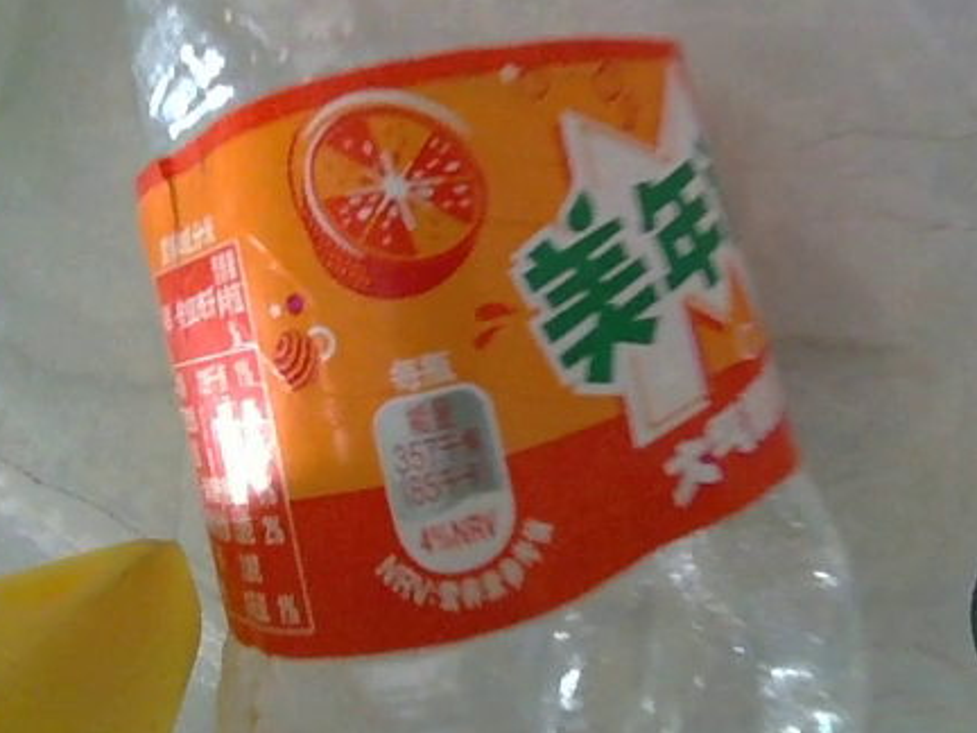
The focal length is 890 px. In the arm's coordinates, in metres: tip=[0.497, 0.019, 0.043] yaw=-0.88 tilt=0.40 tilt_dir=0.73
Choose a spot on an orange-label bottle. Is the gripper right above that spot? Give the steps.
Orange-label bottle: pixel (471, 363)
Going straight down, the gripper lands at: (589, 497)
Offset right in the picture: about -0.008 m
Offset up in the picture: about 0.028 m
Picture right, in the arm's axes = (cos(yaw), sin(yaw)) = (cos(-0.88), sin(-0.88)) = (0.637, -0.771)
Picture up, in the arm's axes = (-sin(yaw), cos(yaw)) = (0.771, 0.637)
Move = offset right * picture right + offset up * picture up = -0.008 * (0.637, -0.771) + 0.028 * (0.771, 0.637) = (0.016, 0.024) m
Target = tip + move = (0.497, 0.019) + (0.016, 0.024) = (0.513, 0.043) m
Length of the move = sqrt(0.016^2 + 0.024^2) = 0.029 m
Lined up (within 0.02 m)? 0.029 >= 0.02, so no
